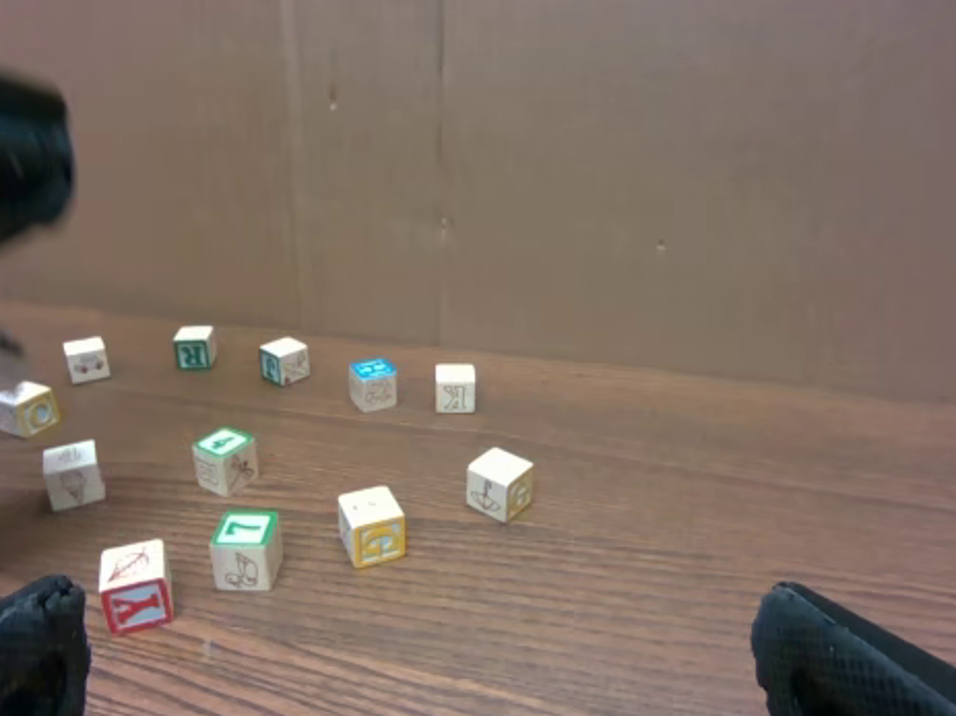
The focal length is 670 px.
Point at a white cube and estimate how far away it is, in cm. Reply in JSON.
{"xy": [498, 487], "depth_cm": 39.6}
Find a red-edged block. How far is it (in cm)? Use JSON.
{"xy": [137, 601], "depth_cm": 32.1}
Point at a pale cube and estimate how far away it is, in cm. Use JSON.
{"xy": [246, 537], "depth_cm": 34.6}
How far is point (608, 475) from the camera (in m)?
0.451
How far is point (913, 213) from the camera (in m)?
0.497
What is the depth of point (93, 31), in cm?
62.4
